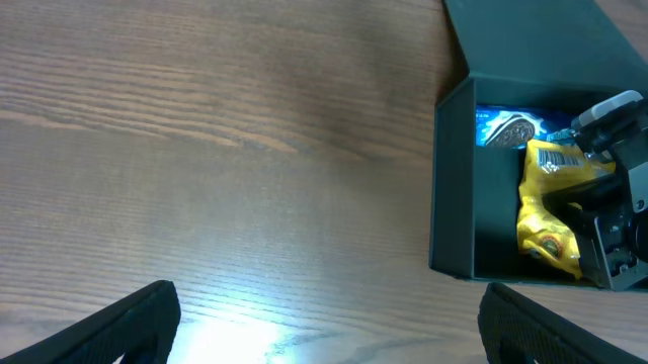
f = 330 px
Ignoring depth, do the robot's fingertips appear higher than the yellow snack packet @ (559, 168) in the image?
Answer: No.
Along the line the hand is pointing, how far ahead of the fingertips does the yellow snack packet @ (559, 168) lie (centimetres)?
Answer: Depth-wise, along the approach, the yellow snack packet @ (559, 168) lies in front of the fingers by 22.6 centimetres.
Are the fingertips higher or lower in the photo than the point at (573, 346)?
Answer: In the photo, the fingertips appear higher than the point at (573, 346).
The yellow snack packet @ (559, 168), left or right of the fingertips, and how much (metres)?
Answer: The lateral move that lines the hand up with the yellow snack packet @ (559, 168) is 0.231 metres right.
